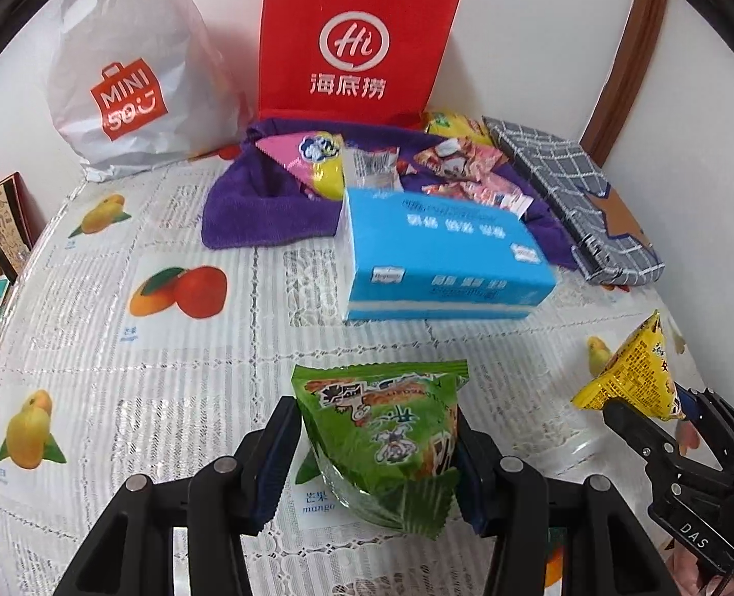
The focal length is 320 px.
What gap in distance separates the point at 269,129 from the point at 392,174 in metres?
0.17

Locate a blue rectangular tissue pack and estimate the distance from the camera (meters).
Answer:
[439,255], 0.192 meters

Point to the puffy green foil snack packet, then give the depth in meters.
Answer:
(388, 430), 0.088 meters

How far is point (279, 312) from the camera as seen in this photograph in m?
0.21

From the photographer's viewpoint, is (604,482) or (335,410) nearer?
(604,482)

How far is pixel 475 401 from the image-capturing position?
0.637ft

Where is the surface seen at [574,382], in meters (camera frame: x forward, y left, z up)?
(0.217, -0.175, -0.067)

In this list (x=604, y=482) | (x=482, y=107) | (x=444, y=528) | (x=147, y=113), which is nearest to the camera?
(x=604, y=482)

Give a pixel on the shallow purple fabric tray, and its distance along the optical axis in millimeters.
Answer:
(250, 209), 232 millimeters

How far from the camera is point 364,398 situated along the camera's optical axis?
10.0 centimetres

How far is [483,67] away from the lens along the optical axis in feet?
1.41

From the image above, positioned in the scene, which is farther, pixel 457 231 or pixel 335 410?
pixel 457 231

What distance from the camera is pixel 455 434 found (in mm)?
88

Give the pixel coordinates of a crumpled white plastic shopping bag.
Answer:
(126, 86)

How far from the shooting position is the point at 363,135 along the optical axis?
0.39 meters

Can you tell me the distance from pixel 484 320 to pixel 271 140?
253mm

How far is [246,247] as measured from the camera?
24.9 cm

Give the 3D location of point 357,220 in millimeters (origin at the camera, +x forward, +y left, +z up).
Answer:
(198, 6, 50)

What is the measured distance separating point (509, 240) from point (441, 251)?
0.215 feet

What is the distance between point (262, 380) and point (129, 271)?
16.2 cm

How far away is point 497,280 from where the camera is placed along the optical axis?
198mm
